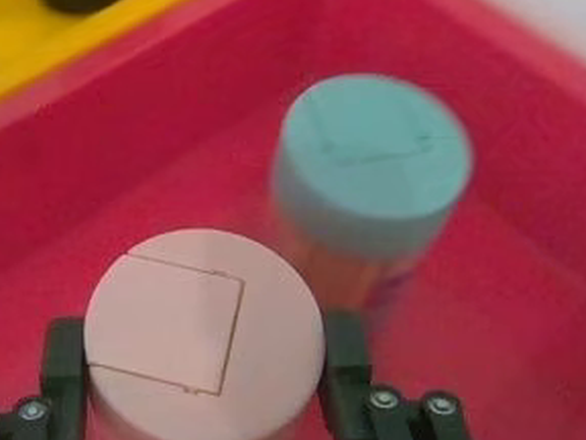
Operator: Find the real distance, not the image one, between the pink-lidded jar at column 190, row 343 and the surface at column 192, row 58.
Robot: roughly 5.4 in
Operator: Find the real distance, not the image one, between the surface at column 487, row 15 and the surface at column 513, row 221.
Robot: roughly 2.9 in
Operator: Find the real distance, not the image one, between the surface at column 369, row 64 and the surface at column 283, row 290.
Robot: roughly 6.7 in
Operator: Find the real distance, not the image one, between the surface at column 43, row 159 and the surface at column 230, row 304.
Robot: roughly 4.3 in
